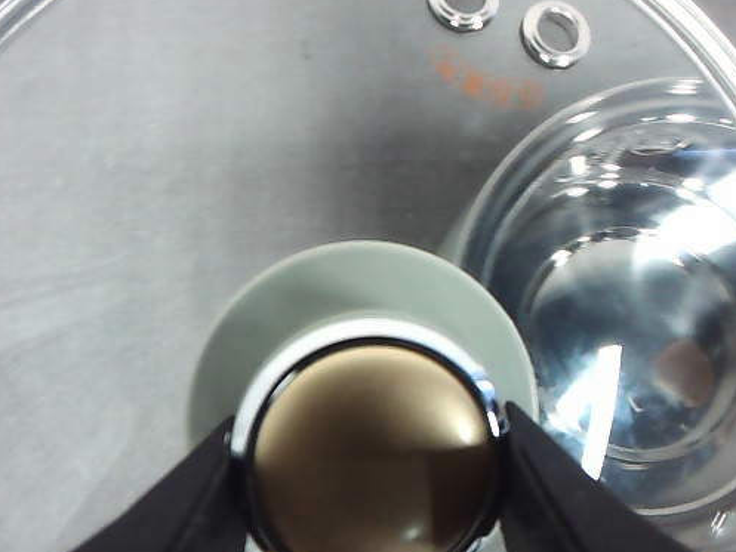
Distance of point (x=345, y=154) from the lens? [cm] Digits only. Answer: 47
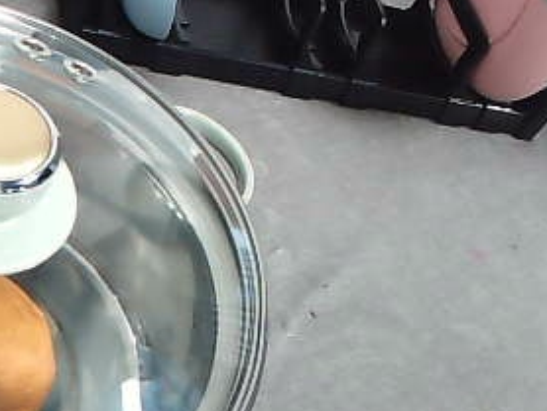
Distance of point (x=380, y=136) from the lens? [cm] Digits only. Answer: 70
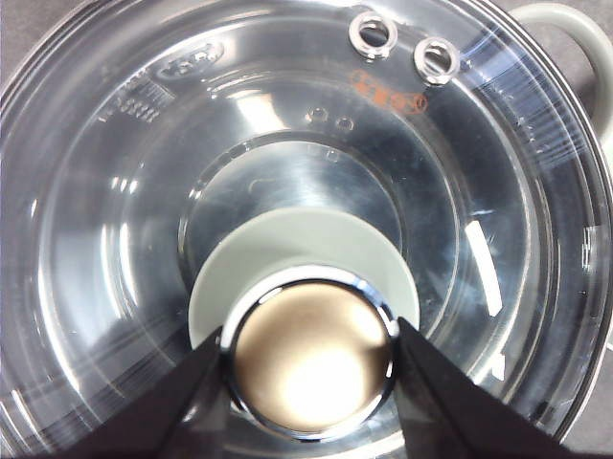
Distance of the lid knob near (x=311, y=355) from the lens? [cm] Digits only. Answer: 10
